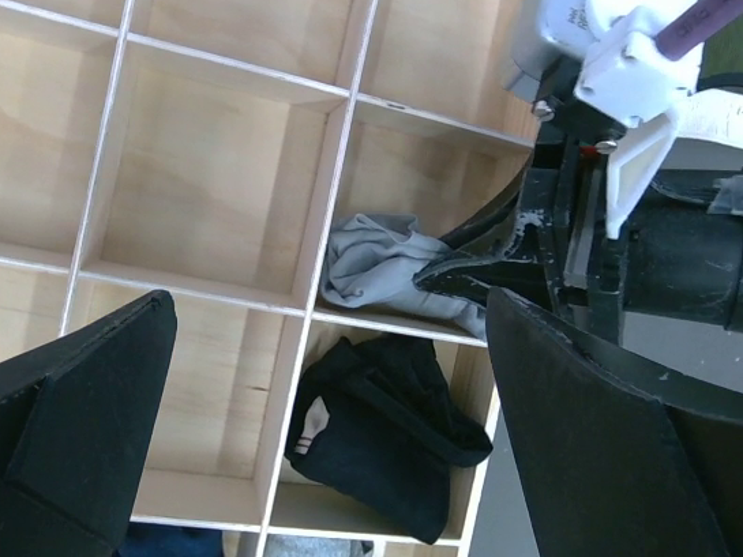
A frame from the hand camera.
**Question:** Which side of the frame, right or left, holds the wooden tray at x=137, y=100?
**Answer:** left

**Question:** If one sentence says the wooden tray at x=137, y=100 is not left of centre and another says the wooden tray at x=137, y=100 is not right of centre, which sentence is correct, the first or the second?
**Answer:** the second

